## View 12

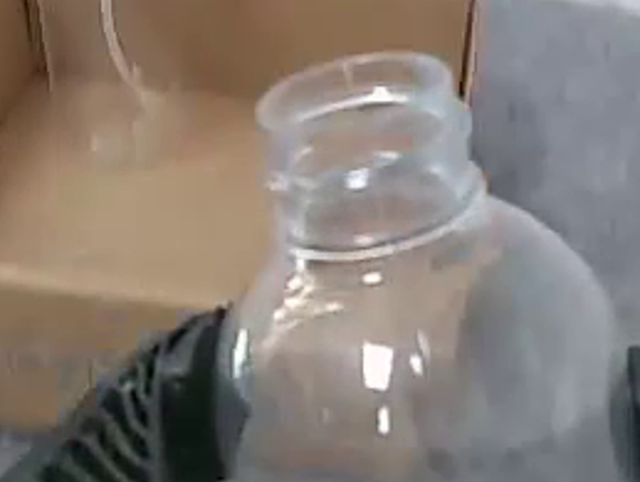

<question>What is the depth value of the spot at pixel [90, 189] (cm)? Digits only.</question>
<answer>39.7</answer>
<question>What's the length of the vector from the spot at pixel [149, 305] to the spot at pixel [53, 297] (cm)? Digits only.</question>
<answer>2.3</answer>
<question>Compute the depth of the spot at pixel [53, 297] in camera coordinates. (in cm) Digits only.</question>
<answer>27.6</answer>
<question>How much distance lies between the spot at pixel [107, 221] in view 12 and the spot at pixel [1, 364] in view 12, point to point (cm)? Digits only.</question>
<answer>9.9</answer>
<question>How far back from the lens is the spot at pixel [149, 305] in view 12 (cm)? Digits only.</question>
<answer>27.3</answer>
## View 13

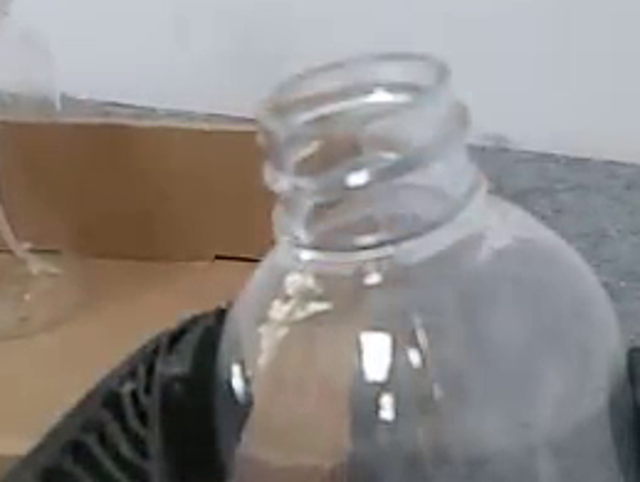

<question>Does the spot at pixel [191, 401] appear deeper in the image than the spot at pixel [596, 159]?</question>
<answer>No.</answer>
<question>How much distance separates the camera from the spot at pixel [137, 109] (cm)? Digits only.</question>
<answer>58.3</answer>
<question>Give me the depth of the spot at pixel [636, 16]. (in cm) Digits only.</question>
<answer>49.8</answer>
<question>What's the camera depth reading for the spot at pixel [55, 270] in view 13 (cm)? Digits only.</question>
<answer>42.8</answer>
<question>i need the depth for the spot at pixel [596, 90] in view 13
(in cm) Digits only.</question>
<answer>52.3</answer>
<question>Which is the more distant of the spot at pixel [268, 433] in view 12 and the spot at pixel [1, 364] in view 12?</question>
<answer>spot at pixel [1, 364] in view 12</answer>
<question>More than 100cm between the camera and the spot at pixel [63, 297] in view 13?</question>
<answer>No.</answer>
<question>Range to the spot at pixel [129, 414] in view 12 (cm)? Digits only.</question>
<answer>11.2</answer>
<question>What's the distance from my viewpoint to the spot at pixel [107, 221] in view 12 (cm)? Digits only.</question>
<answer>38.6</answer>
